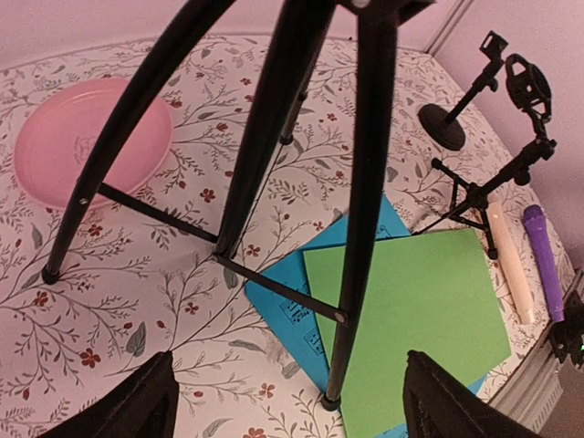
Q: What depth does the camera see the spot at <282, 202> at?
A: 14.0 inches
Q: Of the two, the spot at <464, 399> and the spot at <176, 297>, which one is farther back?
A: the spot at <176, 297>
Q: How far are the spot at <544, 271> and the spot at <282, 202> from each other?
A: 20.0 inches
